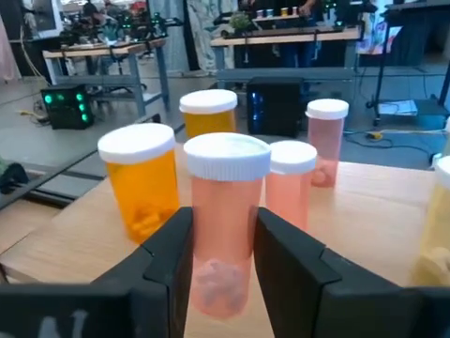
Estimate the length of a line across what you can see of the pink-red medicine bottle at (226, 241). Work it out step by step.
Physical size ≈ 6.5 cm
Edges: (226, 133), (226, 317)
Size in pixels = 317 - 133 = 184 px
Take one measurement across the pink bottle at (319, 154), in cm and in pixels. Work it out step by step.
Physical size ≈ 6.5 cm
Edges: (314, 185), (329, 99)
Size in pixels = √((329 - 314)² + (185 - 99)²) = 87 px
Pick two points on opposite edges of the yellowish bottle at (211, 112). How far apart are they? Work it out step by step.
Physical size ≈ 3.9 cm
Edges: (184, 116), (233, 109)
Size in pixels = √((233 - 184)² + (116 - 109)²) = 49 px
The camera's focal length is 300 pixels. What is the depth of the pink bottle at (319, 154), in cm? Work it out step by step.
Distance = focal length × physical size / size in pixels = 300 × 6.5 / 87 = 22.4 cm
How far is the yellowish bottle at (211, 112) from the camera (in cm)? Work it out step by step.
Distance = focal length × physical size / size in pixels = 300 × 3.9 / 49 = 23.9 cm
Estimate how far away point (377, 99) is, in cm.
291.3
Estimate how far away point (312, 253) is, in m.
0.068
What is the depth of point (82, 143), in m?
3.086
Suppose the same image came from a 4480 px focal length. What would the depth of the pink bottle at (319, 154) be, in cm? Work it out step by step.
Distance = focal length × physical size / size in pixels = 4480 × 6.5 / 87 = 334.7 cm
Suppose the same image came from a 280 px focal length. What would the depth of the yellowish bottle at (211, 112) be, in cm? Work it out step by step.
Distance = focal length × physical size / size in pixels = 280 × 3.9 / 49 = 22.3 cm
